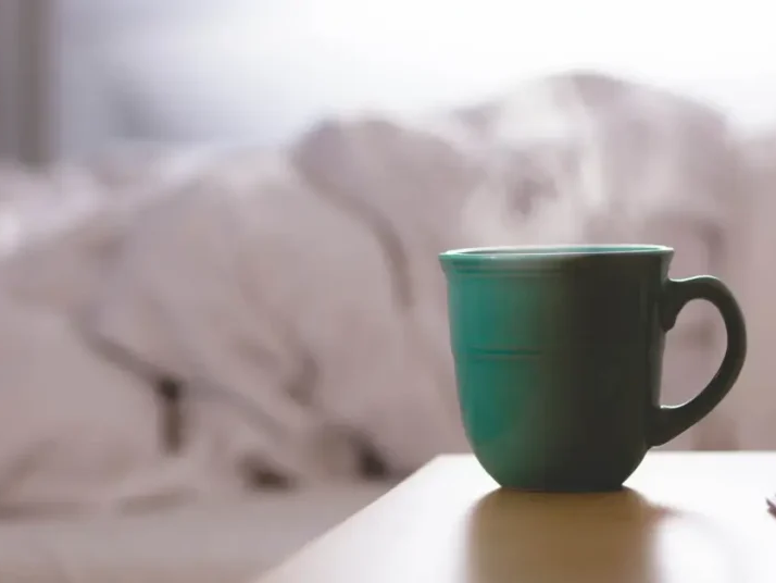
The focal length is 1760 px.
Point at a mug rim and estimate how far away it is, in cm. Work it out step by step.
Position in the image: (553, 252)
Edge pixels: (439, 257), (671, 248)
Size in pixels = √((671 - 439)² + (257 - 248)²) = 232 px
Real size ≈ 9.5 cm
Distance from the camera = focal length · real size / size in pixels = 1760 · 9.5 / 232 = 72.1 cm
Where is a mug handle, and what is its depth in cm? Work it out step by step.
Position in the image: (728, 367)
Edge pixels: (676, 436), (714, 277)
Size in pixels = √((714 - 676)² + (436 - 277)²) = 163 px
Real size ≈ 6.6 cm
Distance from the camera = focal length · real size / size in pixels = 1760 · 6.6 / 163 = 71.3 cm
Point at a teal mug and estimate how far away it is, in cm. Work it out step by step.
Position in the image: (573, 359)
Edge pixels: (458, 376), (745, 334)
Size in pixels = √((745 - 458)² + (376 - 334)²) = 290 px
Real size ≈ 11.4 cm
Distance from the camera = focal length · real size / size in pixels = 1760 · 11.4 / 290 = 69.2 cm
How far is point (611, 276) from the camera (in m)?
0.68
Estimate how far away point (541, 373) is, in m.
0.69
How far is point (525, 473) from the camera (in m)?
0.70
